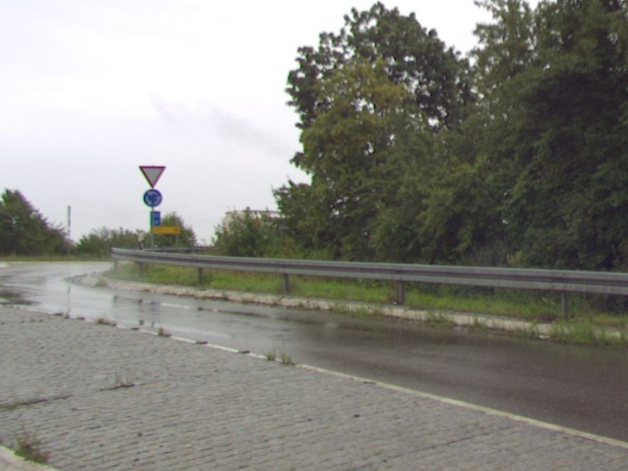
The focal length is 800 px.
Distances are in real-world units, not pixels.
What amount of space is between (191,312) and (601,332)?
13687 millimetres

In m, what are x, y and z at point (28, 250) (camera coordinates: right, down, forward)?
(-20.46, 1.02, 64.80)

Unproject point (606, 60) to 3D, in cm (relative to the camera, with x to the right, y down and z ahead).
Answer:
(624, -367, 1626)

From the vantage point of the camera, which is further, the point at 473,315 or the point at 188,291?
the point at 188,291

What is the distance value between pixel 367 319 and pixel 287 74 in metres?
25.0

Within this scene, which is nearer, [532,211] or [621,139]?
[621,139]

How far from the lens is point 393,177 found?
1056 inches

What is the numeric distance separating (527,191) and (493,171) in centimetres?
558

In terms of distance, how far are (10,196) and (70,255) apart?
6007 mm

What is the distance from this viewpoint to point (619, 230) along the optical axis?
15785mm

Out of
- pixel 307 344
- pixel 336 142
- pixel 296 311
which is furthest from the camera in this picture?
pixel 336 142

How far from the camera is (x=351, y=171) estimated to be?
27.1 meters

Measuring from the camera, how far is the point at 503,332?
37.3 feet

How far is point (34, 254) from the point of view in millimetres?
68145

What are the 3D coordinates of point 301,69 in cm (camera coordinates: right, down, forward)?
(-45, -717, 3623)

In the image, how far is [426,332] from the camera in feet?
42.5

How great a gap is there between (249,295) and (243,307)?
1.23 metres

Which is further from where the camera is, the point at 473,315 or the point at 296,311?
the point at 296,311

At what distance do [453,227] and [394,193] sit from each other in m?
3.39

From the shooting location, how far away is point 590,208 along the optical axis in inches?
627

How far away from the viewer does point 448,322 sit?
12.7 m

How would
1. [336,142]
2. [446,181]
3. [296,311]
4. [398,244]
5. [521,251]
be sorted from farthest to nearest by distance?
[336,142] → [446,181] → [398,244] → [521,251] → [296,311]

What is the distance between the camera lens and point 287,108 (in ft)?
126
